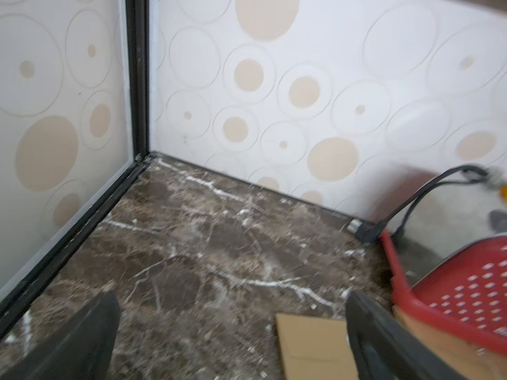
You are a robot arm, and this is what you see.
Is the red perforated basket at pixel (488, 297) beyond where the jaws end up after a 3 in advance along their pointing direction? yes
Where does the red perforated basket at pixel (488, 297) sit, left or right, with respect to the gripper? Right.
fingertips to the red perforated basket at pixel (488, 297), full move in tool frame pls 13.5 in right / 7.4 in down / 5.5 in forward.
